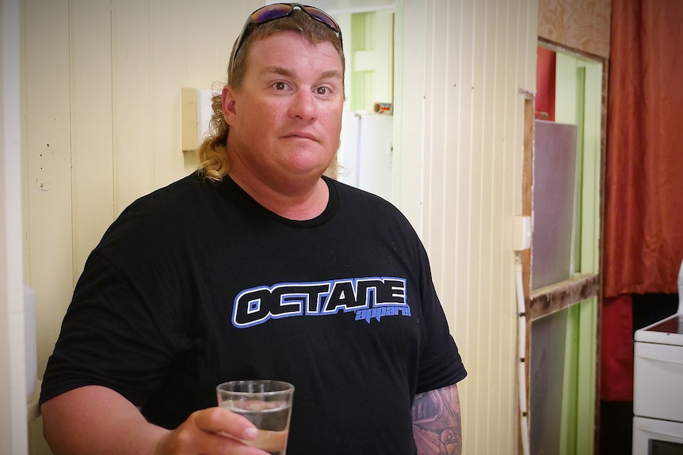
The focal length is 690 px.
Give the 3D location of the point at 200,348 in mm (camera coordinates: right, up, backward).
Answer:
(-230, -197, -1121)

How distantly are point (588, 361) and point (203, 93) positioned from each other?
110 inches

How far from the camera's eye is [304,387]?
1.17 m

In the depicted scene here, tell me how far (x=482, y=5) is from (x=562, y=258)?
1.43m

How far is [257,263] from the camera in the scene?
47.1 inches

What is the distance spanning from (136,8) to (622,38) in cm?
283

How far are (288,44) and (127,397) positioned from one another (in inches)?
26.2

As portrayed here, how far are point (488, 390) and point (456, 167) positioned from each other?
87cm

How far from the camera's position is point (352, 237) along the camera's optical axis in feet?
4.39

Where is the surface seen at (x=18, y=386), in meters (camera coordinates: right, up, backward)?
(-0.31, -0.15, -0.65)

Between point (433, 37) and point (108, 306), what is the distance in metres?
1.46

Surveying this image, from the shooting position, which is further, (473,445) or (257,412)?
(473,445)

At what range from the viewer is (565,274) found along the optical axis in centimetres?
337

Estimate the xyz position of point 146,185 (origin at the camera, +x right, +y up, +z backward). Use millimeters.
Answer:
(-403, 87, -1424)

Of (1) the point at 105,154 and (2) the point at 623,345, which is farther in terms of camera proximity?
(2) the point at 623,345

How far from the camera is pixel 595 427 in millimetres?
3588

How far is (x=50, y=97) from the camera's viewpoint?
123 centimetres

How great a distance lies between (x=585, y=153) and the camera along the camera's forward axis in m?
3.54

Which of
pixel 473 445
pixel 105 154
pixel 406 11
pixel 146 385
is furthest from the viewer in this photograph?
pixel 473 445

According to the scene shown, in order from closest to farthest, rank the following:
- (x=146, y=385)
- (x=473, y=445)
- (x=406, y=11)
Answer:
(x=146, y=385), (x=406, y=11), (x=473, y=445)

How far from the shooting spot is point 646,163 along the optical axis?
3449 mm

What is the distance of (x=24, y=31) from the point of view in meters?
1.18

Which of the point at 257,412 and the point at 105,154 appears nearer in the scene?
the point at 257,412
